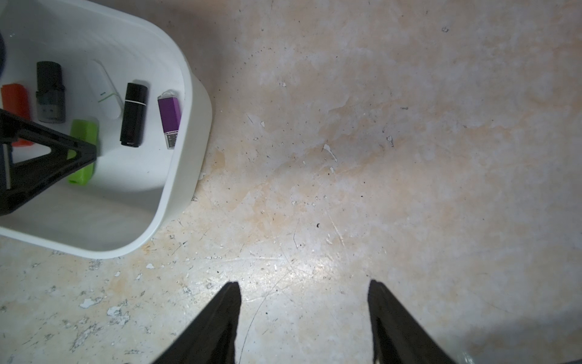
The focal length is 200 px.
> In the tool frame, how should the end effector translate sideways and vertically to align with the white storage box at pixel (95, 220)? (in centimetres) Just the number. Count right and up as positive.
[-17.5, -2.2]
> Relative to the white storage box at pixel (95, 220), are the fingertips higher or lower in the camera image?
lower
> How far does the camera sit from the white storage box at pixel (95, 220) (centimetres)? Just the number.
17.8
